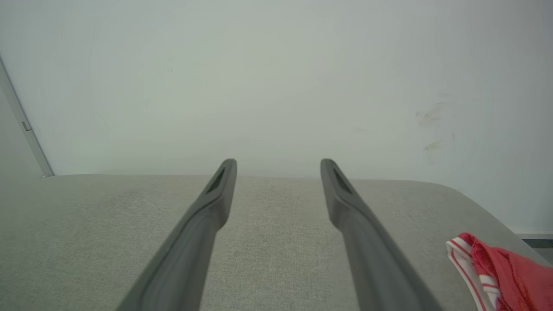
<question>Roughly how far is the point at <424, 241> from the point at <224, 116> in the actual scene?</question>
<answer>0.559 m</answer>
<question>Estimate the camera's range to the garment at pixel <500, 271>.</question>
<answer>0.196 m</answer>
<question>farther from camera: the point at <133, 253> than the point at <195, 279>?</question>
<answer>yes</answer>
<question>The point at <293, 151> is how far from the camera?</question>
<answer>0.654 m</answer>
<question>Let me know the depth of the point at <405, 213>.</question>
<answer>0.356 m</answer>
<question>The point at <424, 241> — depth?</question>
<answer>0.293 m</answer>
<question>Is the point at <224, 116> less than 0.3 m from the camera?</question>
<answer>no</answer>
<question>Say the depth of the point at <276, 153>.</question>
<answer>0.662 m</answer>
